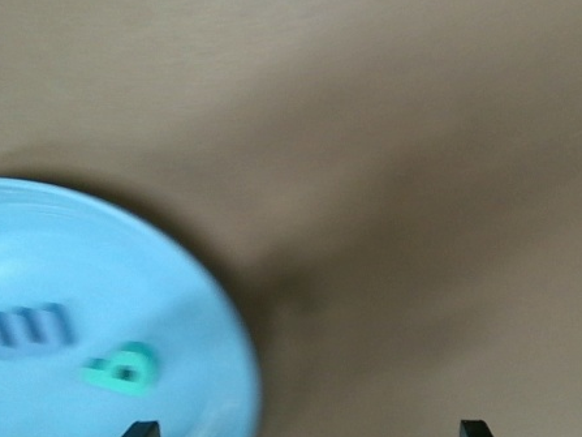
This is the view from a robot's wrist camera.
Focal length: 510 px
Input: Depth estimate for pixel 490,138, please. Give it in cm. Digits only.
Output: 22.0
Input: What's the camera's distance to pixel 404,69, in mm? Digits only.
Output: 213
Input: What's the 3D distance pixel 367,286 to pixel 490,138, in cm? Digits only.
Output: 8.9
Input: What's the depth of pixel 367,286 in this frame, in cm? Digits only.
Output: 24.4
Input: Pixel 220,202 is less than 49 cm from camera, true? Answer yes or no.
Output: yes
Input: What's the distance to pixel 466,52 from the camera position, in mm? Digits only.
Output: 210
